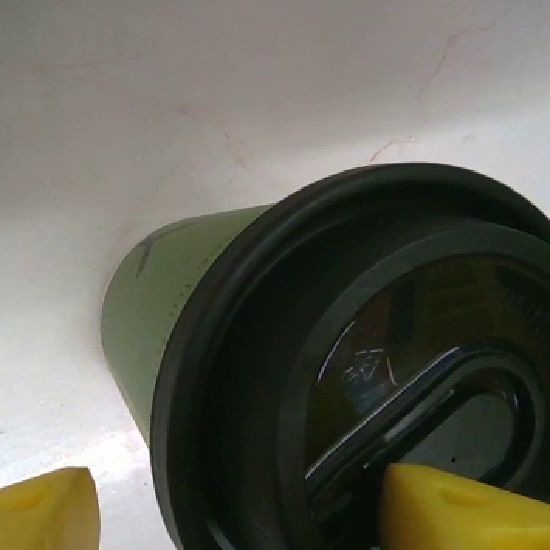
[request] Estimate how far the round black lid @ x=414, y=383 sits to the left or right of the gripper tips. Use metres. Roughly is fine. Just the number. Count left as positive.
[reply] -0.03
